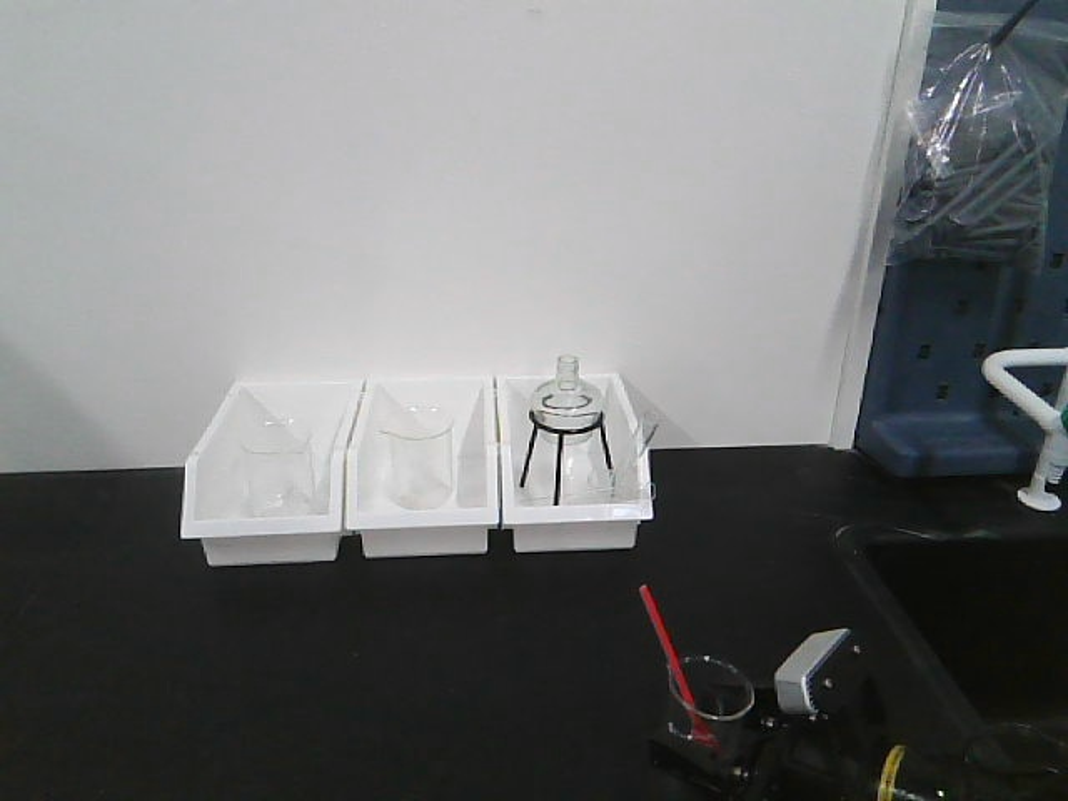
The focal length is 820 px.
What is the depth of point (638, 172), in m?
0.930
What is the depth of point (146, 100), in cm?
86.2
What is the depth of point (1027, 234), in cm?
88.4
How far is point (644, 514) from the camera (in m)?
0.840
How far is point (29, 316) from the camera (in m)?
0.941
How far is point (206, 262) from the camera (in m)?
0.944
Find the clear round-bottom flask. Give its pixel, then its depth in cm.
(568, 411), 89.5 cm
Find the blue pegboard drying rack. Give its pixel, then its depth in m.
(931, 409), 1.060 m
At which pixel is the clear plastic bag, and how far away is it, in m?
(977, 176), 0.877 m
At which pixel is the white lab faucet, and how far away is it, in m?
(1038, 496), 0.945 m
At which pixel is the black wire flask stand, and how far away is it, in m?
(558, 454), 1.037 m
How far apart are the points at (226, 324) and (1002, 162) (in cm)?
88.2
